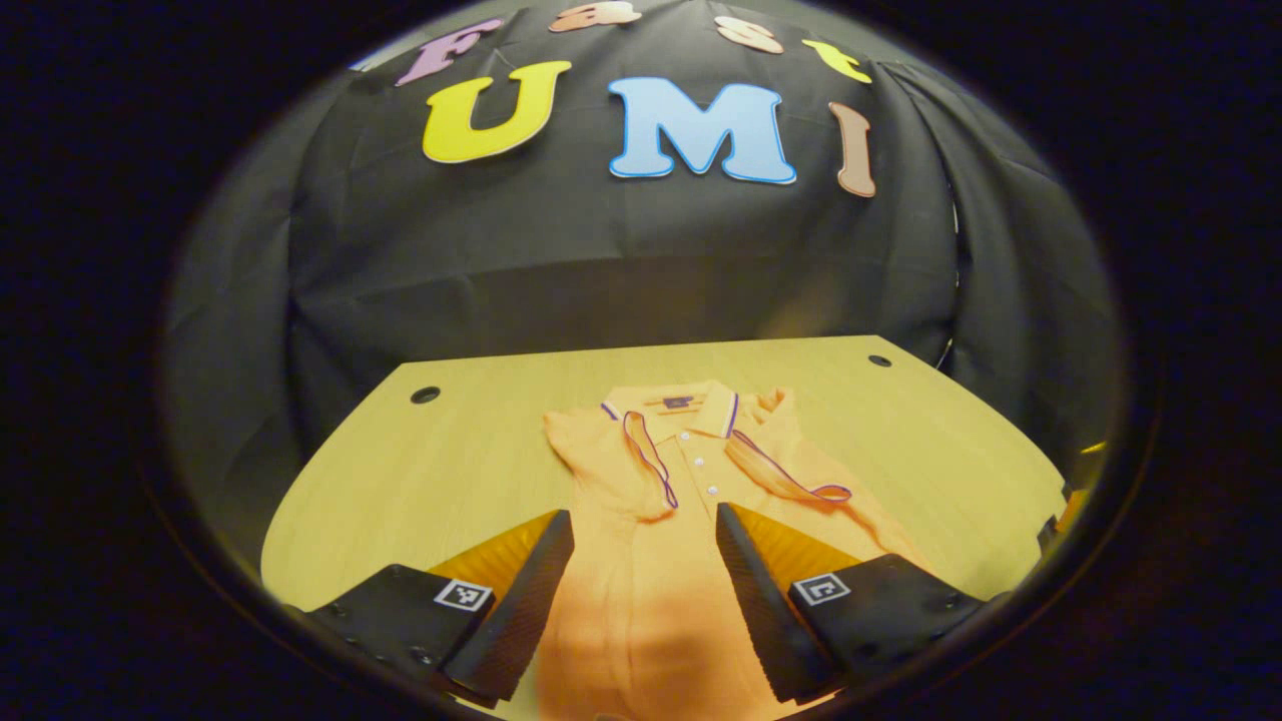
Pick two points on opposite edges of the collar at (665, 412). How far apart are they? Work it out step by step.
Actual size ≈ 16.4 cm
Edge pixels: (610, 416), (738, 407)
Apparent size = √((738 − 610)² + (416 − 407)²) = 128 px
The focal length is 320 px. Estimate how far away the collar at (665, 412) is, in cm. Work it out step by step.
Distance from the camera = focal length × actual size / apparent size = 320 × 16.4 / 128 = 41.0 cm
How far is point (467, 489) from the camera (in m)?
0.28
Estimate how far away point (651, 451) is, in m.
0.32
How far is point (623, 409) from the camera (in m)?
0.41
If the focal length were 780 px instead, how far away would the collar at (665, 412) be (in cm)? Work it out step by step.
Distance from the camera = focal length × actual size / apparent size = 780 × 16.4 / 128 = 99.9 cm
